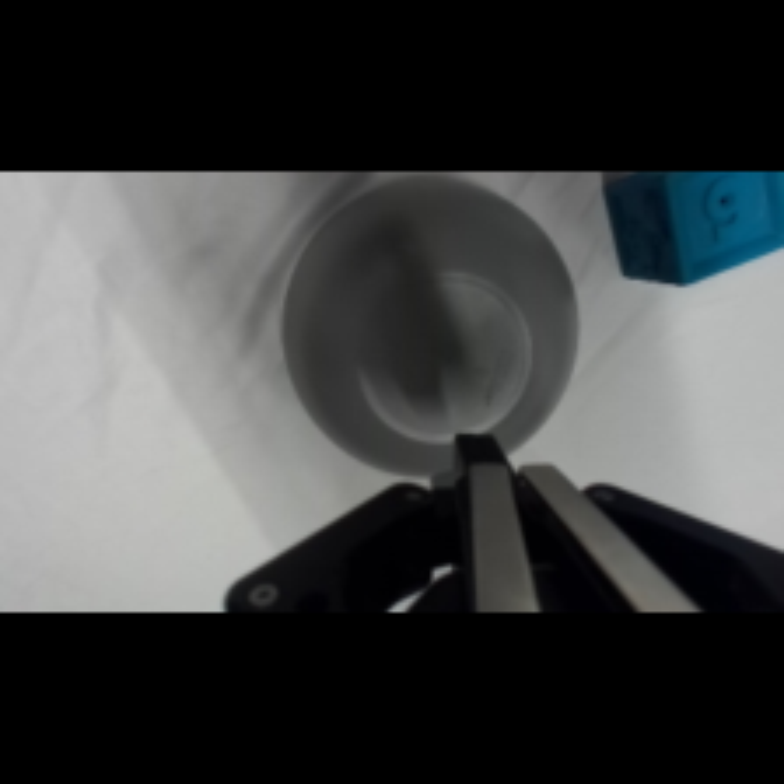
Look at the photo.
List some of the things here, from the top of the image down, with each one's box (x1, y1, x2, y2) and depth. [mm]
- blue block: [606, 172, 784, 287]; 205 mm
- gray bowl: [284, 178, 578, 476]; 195 mm

